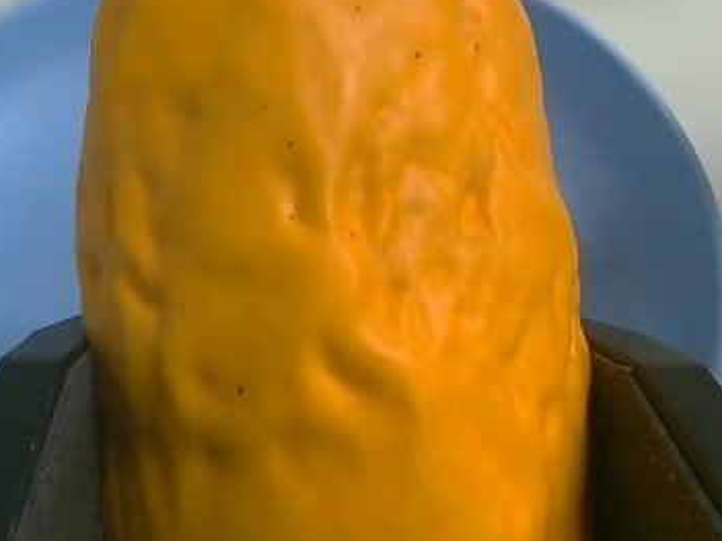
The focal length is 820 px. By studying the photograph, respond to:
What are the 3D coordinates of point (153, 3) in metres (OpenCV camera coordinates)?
(-0.019, -0.025, 0.073)

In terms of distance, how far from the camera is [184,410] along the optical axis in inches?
2.63

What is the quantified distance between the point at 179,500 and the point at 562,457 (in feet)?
0.111

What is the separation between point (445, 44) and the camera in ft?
0.240

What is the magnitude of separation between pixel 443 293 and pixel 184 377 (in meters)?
0.023

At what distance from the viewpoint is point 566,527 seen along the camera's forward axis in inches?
2.93

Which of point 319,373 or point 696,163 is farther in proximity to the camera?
point 696,163

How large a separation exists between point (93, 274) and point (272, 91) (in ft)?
0.082

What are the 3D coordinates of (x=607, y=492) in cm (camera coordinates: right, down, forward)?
(2.3, 2.1, 7.9)

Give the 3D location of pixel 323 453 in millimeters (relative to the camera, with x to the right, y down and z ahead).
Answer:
(-3, 14, 64)

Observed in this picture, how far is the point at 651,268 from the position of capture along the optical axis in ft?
0.542

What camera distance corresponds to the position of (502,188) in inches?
2.91

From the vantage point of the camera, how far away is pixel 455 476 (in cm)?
6.6

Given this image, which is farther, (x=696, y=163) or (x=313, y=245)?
(x=696, y=163)

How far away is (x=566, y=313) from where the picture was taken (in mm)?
79

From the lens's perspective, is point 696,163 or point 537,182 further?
point 696,163

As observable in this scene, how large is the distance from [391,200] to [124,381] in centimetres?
2.9

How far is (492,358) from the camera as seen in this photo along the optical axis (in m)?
0.070

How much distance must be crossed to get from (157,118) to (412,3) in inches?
0.96

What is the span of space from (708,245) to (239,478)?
0.120m

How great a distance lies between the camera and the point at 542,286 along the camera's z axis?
0.075 metres
